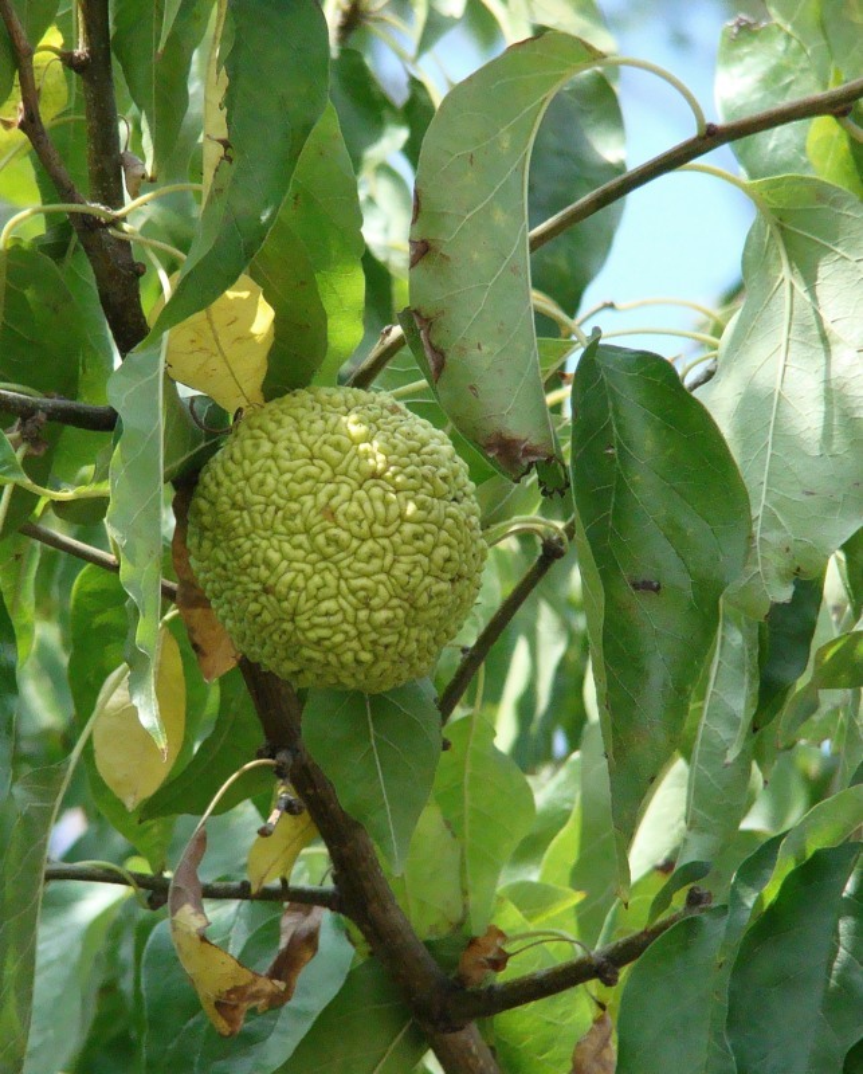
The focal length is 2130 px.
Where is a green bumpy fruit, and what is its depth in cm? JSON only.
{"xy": [338, 539], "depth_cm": 70.8}
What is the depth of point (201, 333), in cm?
72.5
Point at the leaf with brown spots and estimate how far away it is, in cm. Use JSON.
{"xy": [208, 957], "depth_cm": 73.0}
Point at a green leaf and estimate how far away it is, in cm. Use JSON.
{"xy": [648, 555], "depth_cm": 68.7}
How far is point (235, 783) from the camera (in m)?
0.827
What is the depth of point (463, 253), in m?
0.685
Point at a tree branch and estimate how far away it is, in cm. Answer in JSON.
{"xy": [208, 889], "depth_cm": 80.9}
